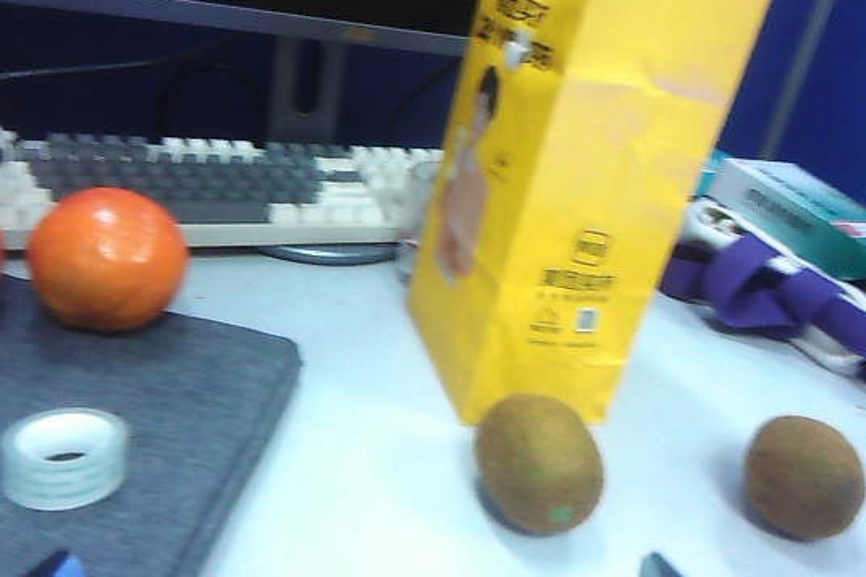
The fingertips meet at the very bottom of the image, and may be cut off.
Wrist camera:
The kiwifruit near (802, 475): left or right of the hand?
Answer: Easy: right.
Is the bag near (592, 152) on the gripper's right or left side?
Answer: Right, as far as I can tell.
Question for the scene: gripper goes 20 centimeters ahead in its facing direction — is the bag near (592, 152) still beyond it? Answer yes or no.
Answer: Yes.
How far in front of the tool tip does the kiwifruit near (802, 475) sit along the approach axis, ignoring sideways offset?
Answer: Looks like 211 millimeters.
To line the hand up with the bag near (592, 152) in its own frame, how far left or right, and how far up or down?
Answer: Go 89 millimeters to the right and 48 millimeters down.
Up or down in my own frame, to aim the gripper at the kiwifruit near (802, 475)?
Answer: Move the gripper down.
